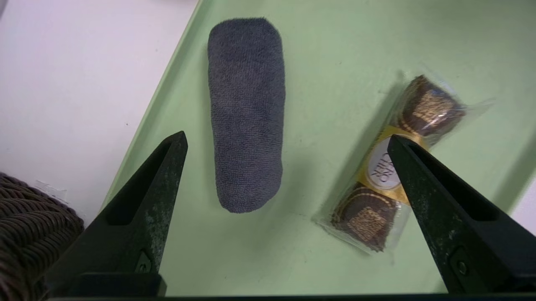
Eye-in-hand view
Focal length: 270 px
Operator: How wide does the grey cloth at (246, 68) measure? Measure in cm. Format: JSON
Robot: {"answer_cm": 4.7}
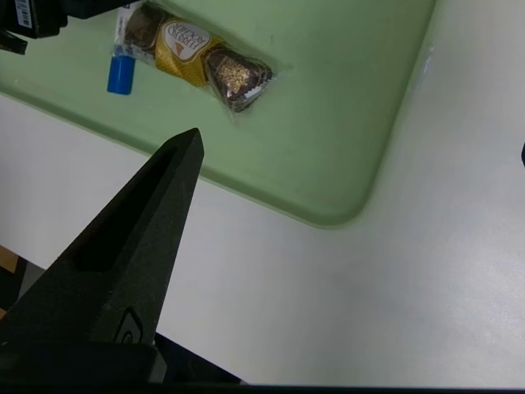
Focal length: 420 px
Operator: How wide does the snack at (167, 42) measure? Measure in cm. Format: JSON
Robot: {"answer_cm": 3.8}
